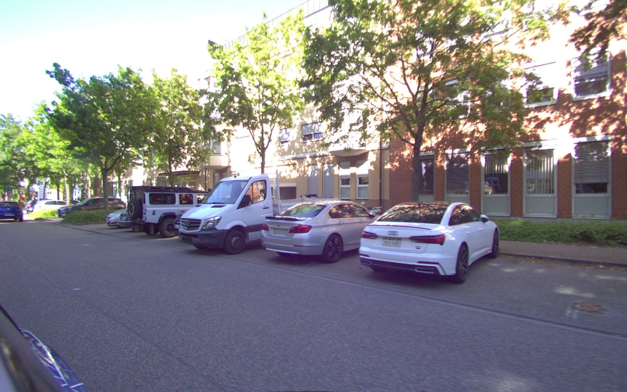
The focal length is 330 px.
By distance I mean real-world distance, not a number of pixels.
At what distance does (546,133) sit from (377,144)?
27.2 feet

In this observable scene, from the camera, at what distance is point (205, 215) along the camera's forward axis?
8.97 meters

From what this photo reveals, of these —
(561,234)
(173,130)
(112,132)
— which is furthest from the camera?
(173,130)

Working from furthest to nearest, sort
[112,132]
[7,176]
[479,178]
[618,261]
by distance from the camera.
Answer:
1. [7,176]
2. [112,132]
3. [479,178]
4. [618,261]

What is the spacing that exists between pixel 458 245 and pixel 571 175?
38.6 ft

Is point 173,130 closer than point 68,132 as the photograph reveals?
No

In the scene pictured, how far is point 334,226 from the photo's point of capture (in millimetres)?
8008

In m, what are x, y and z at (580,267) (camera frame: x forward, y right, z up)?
(7.17, 5.99, -1.55)

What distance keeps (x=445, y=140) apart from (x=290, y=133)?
11525mm

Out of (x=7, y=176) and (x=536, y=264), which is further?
(x=7, y=176)

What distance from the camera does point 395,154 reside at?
62.3 ft

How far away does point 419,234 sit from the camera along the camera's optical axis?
220 inches

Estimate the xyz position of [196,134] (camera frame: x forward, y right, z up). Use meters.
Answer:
(26.99, -9.31, 4.83)

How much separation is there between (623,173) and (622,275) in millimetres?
9084

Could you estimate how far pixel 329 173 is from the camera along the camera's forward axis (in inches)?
879

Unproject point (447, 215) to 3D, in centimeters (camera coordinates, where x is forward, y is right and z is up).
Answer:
(605, 258, -38)

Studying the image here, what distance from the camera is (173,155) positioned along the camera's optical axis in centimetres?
2612

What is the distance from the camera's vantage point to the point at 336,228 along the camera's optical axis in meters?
8.02

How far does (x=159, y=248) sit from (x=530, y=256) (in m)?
10.8

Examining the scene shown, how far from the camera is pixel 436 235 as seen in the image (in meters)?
5.49

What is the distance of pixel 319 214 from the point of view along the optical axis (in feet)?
25.9

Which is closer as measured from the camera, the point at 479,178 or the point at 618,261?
the point at 618,261

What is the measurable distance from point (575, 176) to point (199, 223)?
15160 millimetres
